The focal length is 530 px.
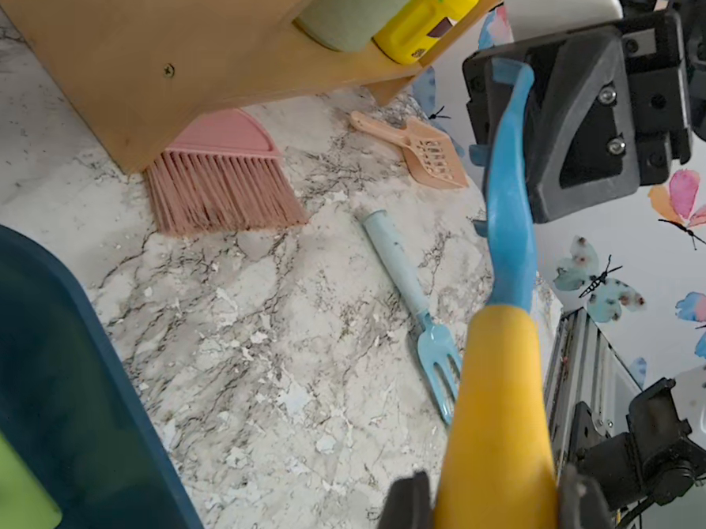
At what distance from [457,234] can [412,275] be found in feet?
0.534

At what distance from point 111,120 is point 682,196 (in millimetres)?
686

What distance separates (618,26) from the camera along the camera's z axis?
18.8 cm

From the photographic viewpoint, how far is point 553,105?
16.6cm

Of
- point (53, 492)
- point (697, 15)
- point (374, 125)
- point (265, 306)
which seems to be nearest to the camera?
point (697, 15)

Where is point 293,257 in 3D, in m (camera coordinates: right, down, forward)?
(-0.042, -0.007, 0.462)

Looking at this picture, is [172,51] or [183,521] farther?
[172,51]

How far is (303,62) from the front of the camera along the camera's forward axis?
0.459 meters

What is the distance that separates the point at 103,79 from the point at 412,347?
0.307 m

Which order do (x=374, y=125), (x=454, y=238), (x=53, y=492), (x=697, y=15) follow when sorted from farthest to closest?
(x=454, y=238)
(x=374, y=125)
(x=53, y=492)
(x=697, y=15)

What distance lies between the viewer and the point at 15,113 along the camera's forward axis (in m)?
0.369

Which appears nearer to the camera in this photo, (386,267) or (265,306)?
(265,306)

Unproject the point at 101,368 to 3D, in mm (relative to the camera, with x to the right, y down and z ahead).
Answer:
(-100, 39, 263)

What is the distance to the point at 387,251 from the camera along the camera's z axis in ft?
1.713

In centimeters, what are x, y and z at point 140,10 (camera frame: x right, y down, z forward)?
(-12.4, -14.6, 35.2)

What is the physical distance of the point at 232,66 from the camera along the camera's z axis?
340 millimetres

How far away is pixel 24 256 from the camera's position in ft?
0.867

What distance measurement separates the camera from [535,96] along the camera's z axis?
195 millimetres

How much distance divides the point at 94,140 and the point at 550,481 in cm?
38.2

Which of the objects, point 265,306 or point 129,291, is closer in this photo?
point 129,291

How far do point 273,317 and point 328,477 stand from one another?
4.36 inches

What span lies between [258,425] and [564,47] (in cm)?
29.0

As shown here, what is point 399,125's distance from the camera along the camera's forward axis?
691mm
